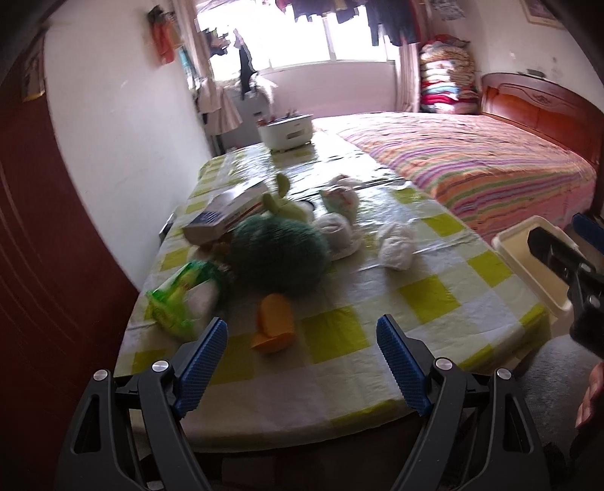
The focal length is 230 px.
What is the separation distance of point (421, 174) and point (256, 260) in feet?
1.571

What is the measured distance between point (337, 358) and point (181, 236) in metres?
0.402

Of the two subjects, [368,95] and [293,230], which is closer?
[293,230]

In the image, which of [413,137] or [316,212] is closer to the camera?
[316,212]

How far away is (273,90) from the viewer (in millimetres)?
2056

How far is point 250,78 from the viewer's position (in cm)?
154.9

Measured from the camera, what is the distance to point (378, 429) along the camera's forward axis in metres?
0.157

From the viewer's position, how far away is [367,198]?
1.376 ft

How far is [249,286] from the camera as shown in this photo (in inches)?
11.50

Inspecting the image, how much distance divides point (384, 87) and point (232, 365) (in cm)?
332.8

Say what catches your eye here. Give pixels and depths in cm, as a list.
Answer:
- orange scrap (273, 326): 20.7 cm
- green-and-white plastic wrapper (185, 298): 22.5 cm
- white cardboard box (222, 212): 25.7 cm
- dark green plush toy (277, 257): 21.6 cm
- yellow-and-white checked plastic cloth (426, 298): 22.4 cm

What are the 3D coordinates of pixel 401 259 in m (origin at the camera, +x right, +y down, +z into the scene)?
(0.113, 0.003, 0.246)

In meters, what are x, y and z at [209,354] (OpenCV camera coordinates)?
(-0.042, 0.044, 0.093)

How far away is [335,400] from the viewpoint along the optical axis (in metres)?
0.165

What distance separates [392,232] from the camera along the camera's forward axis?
27.3 centimetres

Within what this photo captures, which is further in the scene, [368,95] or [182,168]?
[368,95]

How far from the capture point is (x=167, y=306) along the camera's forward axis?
0.231 metres

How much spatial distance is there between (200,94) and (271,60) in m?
1.309
